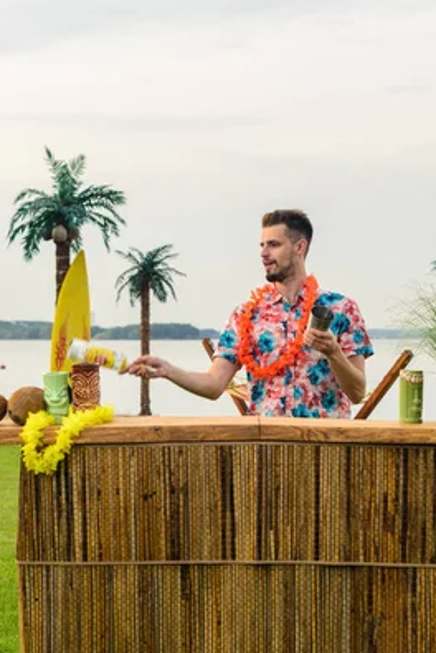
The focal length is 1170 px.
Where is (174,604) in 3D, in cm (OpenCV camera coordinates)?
(-13, 86, 359)

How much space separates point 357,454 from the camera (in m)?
3.52

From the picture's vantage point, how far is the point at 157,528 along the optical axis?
3.57 m

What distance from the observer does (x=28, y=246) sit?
22.0 m

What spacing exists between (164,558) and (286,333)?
3.35 ft

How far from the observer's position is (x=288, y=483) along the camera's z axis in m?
3.52

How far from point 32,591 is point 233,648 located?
649 millimetres

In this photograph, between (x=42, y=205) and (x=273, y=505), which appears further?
(x=42, y=205)

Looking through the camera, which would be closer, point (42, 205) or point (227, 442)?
point (227, 442)

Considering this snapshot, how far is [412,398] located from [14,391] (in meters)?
1.26

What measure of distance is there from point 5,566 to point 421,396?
574 centimetres

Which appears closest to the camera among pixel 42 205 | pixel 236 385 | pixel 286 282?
pixel 286 282

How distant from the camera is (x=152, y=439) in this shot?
3.54 m

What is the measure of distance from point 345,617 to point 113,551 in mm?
742

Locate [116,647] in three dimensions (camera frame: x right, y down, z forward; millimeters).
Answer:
(-316, 999, 3624)

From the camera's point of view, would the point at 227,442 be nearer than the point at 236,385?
Yes

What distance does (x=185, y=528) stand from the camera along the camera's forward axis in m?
3.56

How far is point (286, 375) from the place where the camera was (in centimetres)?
417

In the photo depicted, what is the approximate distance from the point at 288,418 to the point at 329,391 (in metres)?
0.43

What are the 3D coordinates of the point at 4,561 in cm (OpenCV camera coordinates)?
(-163, 180, 893)

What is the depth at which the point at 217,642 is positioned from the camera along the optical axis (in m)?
3.59

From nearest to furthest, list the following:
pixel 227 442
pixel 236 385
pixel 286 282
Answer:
pixel 227 442 < pixel 286 282 < pixel 236 385

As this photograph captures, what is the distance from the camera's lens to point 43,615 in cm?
363
